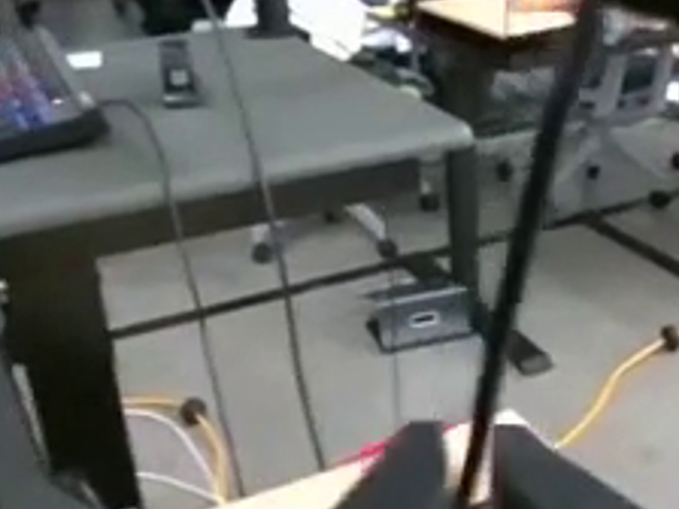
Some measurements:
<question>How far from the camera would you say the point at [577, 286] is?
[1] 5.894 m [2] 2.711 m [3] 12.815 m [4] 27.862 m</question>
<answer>2</answer>
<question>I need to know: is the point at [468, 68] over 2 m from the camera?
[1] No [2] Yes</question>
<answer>2</answer>
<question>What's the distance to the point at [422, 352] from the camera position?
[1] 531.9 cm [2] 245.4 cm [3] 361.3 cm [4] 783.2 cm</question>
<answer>2</answer>
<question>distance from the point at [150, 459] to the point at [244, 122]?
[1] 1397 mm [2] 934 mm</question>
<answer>1</answer>
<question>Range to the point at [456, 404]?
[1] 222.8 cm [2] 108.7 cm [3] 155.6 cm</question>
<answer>1</answer>
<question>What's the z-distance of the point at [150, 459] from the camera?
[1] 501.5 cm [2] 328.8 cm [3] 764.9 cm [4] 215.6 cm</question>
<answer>4</answer>
